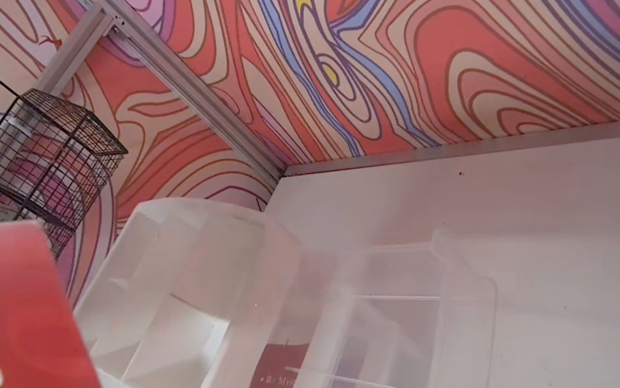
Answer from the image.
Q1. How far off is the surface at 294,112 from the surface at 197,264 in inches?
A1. roughly 18.5 inches

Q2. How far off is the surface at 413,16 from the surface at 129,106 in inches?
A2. roughly 18.3 inches

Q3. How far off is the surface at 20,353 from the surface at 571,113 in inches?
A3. roughly 21.2 inches

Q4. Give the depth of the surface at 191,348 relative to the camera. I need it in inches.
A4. roughly 12.4 inches

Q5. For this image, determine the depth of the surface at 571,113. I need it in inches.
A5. roughly 20.0 inches

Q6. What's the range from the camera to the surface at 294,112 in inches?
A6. roughly 30.0 inches

